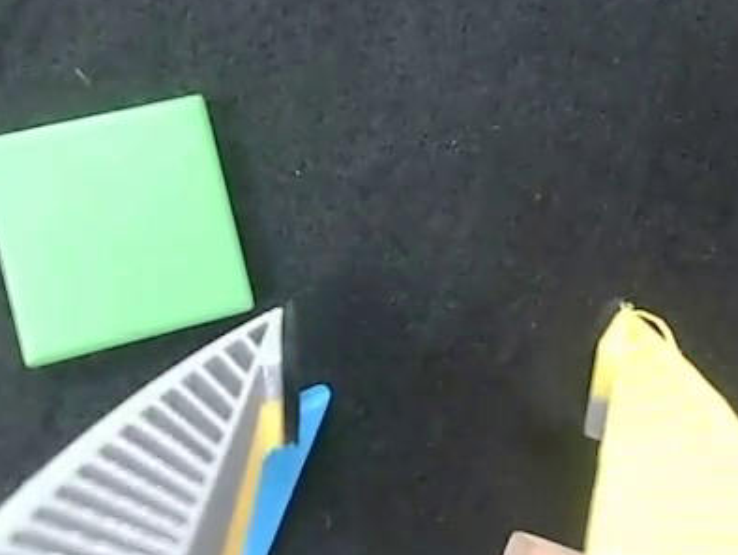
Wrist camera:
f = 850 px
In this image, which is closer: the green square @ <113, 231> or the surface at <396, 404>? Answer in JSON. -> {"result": "green square @ <113, 231>"}
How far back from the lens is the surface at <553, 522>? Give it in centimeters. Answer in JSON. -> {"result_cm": 15}
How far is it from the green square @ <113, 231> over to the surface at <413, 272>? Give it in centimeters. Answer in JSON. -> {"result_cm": 5}
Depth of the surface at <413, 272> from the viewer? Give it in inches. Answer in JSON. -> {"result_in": 6}
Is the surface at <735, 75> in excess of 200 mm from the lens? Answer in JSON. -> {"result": false}
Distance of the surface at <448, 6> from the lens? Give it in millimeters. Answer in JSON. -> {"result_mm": 146}
